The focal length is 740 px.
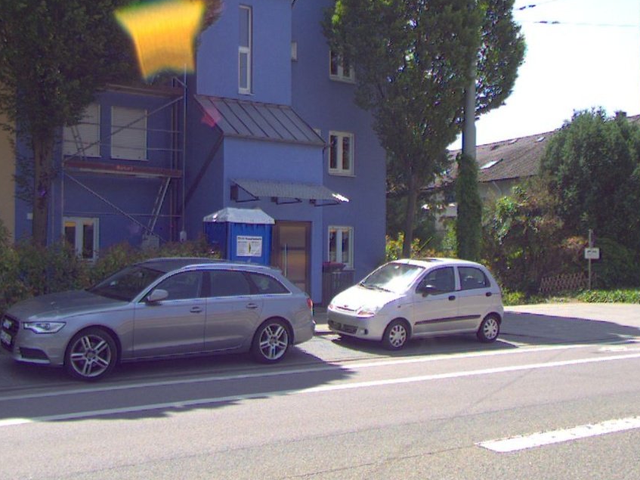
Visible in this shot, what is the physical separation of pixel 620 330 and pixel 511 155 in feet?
131

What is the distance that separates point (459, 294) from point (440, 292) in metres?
0.55

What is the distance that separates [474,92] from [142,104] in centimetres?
974

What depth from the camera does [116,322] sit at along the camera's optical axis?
382 inches

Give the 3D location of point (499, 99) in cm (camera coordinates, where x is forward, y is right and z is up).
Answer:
(2163, 496, 379)

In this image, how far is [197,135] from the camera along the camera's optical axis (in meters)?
18.0

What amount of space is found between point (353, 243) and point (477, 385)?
14336 millimetres

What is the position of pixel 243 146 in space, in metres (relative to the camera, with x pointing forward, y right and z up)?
(17.55, -1.84, 2.13)

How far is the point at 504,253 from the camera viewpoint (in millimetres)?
32274

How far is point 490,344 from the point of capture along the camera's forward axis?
13.8 m

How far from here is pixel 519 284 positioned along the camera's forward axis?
98.1 feet

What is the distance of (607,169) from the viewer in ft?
90.6

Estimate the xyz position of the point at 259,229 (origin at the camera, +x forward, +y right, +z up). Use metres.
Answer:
(15.71, -1.30, 0.22)

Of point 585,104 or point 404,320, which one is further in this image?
point 585,104

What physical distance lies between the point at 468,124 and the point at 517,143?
127 feet

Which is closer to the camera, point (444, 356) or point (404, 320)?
point (444, 356)

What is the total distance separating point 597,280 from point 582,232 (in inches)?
65.8

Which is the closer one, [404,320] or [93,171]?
[404,320]

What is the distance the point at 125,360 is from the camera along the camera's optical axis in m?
10.5

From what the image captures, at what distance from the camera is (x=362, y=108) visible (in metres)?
22.9

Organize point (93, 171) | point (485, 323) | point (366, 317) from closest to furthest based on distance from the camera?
point (366, 317) < point (485, 323) < point (93, 171)

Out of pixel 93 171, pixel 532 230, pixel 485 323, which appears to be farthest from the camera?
pixel 532 230

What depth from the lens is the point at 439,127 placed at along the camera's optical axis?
20.9 metres
